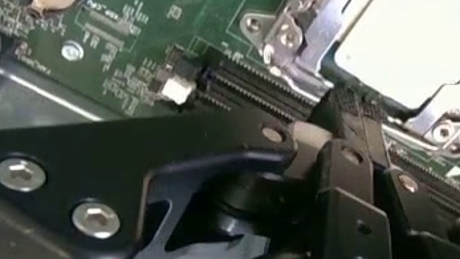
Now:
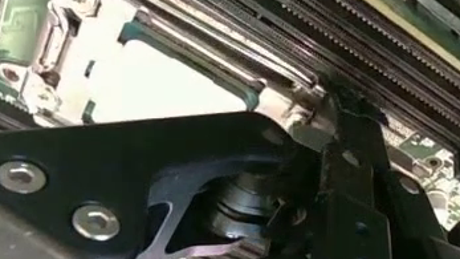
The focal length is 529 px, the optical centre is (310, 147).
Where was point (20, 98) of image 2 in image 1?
[250, 54]
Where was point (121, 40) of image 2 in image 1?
out of view
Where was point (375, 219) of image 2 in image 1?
on the gripper
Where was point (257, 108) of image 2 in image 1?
out of view
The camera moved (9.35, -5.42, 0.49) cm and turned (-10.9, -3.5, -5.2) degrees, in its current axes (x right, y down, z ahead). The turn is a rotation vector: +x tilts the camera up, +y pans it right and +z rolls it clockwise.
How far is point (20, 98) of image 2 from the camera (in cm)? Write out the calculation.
In image 1: (250, 54)
Lens distortion: small
With the camera's turn undone = (250, 54) rotated by (10.9, 3.5, 5.2) degrees = (294, -58)
Disparity in x = 294 - 20 = 274 px
Pixels from centre = 294 - 310 = -16 px
Depth = (focal length * move right - pixels from centre * move ahead) / disparity = (529 * 9.35 - (-16) * 0.49) / 274 = (4946.15 - (-7.84)) / 274 = 4953.99 / 274 = 18.1 cm
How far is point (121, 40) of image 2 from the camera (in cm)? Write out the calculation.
In image 1: out of view, so can't triangulate
Depth: about 14.4 cm
